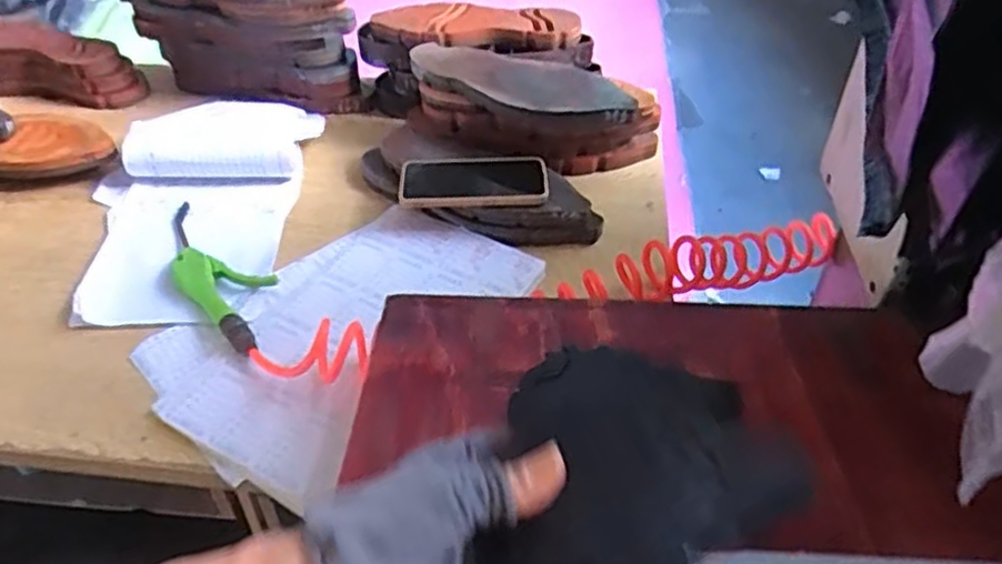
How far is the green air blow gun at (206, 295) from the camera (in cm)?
77.1
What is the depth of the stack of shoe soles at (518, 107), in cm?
91.7
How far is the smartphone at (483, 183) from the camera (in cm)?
82.9
